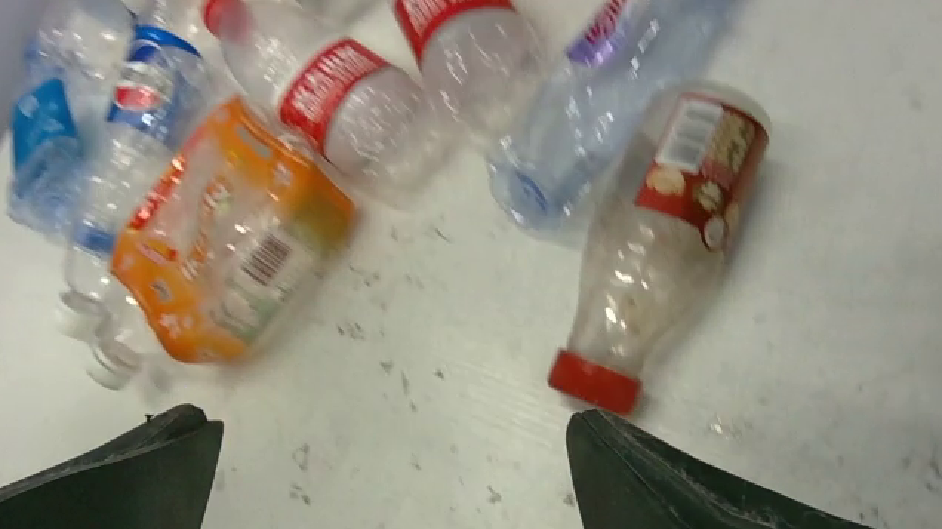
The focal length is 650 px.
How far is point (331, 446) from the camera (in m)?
0.37
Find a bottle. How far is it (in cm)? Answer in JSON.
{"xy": [664, 225], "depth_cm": 27.1}
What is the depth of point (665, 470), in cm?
10.1
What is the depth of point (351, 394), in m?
0.37
